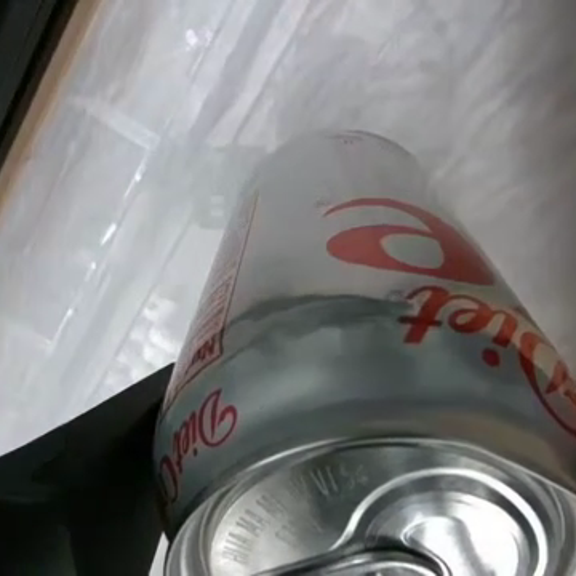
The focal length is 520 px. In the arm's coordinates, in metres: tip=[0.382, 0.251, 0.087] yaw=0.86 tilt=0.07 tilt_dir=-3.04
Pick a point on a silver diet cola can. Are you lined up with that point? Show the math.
Silver diet cola can: at (384, 304)
Spot straight below the gripper: (340, 383)
Gap right in the picture: about 0.004 m
Gap up in the picture: about 0.028 m
Picture right, in the arm's axes = (cos(yaw), sin(yaw)) = (cos(0.86), sin(0.86)) = (0.652, 0.758)
Picture up, in the arm's axes = (-sin(yaw), cos(yaw)) = (-0.758, 0.652)
Move = gap right * picture right + gap up * picture up = 0.004 * (0.652, 0.758) + 0.028 * (-0.758, 0.652) = (-0.019, 0.021) m
Target = tip + move = (0.382, 0.251) + (-0.019, 0.021) = (0.363, 0.272) m
Length of the move = sqrt((-0.019)^2 + 0.021^2) = 0.028 m
Lined up (within 0.02 m)? 0.028 >= 0.02, so no
